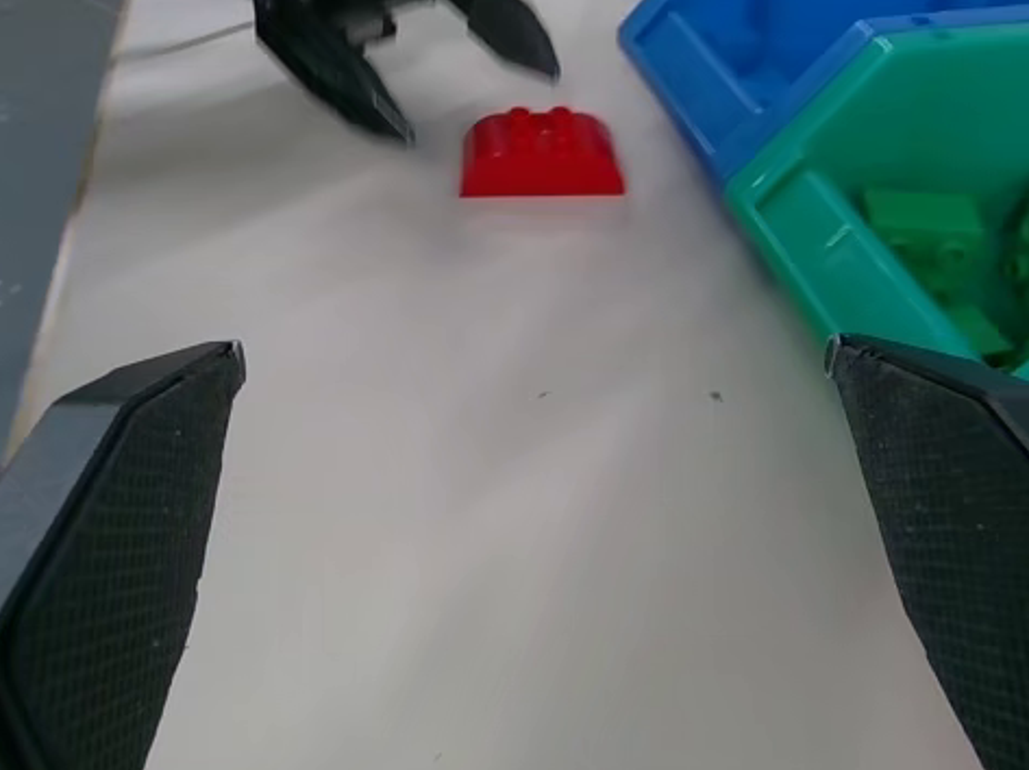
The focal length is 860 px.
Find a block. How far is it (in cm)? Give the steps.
Location: (542, 151)
Endpoints: (462, 152), (614, 152)
Apparent size = 614 − 462 = 152 px
Physical size ≈ 5.8 cm
Depth = focal length × physical size / apparent size = 860 × 5.8 / 152 = 32.8 cm
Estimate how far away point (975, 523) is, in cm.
7.4
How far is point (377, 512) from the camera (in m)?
0.23
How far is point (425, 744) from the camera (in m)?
0.19
